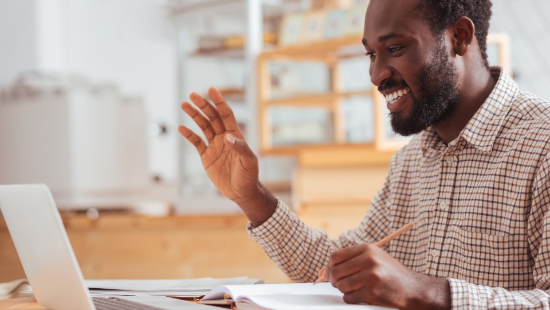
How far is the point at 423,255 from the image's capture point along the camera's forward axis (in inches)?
45.9

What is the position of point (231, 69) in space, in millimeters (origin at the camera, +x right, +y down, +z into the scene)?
(-235, -457, 3445)

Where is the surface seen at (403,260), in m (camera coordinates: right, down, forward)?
(0.24, 0.20, 1.22)

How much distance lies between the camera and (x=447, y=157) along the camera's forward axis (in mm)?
1146

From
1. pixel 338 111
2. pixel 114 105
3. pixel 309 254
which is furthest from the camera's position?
pixel 114 105

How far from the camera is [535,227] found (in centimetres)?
96

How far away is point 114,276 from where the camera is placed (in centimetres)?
333

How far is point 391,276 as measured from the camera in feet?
2.60

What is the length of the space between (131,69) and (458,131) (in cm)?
357

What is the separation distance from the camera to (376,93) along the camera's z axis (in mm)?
2742

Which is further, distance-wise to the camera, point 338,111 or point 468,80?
point 338,111

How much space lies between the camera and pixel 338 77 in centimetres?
308

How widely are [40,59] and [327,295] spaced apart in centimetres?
393

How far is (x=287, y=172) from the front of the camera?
3.36 meters

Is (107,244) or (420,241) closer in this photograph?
(420,241)

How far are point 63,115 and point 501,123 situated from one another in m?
2.95

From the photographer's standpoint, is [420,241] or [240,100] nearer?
[420,241]

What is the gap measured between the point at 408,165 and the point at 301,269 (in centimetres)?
30

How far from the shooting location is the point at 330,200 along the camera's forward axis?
2863mm

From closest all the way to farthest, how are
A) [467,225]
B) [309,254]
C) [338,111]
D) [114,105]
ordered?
[467,225] → [309,254] → [338,111] → [114,105]

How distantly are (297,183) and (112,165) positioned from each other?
4.27 ft

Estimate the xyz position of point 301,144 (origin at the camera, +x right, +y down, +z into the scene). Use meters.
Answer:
(0.13, -0.05, 3.04)

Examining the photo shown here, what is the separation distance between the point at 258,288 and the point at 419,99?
49cm
